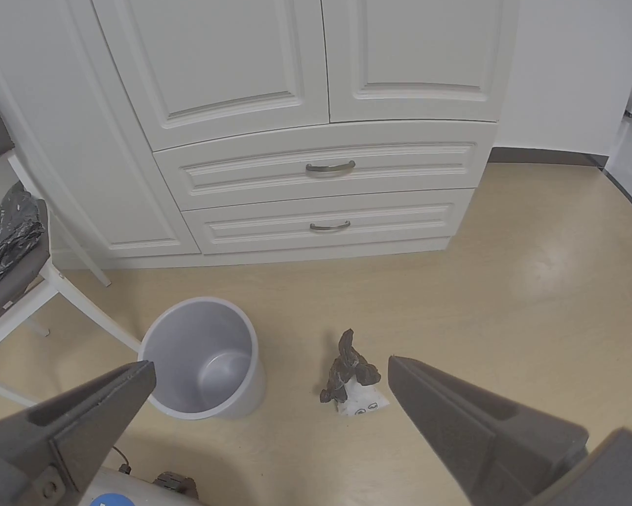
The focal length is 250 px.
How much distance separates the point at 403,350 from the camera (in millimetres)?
635

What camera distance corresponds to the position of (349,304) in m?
0.720

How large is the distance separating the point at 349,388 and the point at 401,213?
0.449 metres

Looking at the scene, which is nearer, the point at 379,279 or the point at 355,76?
the point at 355,76

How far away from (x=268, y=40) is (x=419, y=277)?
725mm

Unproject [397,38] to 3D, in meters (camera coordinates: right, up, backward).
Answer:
(0.160, 0.367, -0.358)

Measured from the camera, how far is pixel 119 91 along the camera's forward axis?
1.147ft

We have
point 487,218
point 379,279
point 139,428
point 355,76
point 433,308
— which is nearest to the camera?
point 355,76

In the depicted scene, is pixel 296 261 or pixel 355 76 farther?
pixel 296 261

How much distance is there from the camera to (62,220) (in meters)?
0.575

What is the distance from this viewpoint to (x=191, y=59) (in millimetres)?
341

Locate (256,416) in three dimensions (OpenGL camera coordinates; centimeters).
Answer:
(-12.5, -38.3, -52.7)

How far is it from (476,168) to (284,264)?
2.000 feet

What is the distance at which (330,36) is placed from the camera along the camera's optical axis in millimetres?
349

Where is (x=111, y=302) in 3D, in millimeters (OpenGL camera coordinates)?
(-708, -191, -705)

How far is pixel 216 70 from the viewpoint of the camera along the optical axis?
367 mm

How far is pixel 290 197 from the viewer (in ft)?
1.998

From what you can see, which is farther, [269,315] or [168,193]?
[269,315]

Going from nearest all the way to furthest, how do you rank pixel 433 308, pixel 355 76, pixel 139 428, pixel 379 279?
pixel 355 76, pixel 139 428, pixel 433 308, pixel 379 279

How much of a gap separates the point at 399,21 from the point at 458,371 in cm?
75.7

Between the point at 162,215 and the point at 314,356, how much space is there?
0.557 meters

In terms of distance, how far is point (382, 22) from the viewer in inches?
13.19

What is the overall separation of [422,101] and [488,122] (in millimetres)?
180
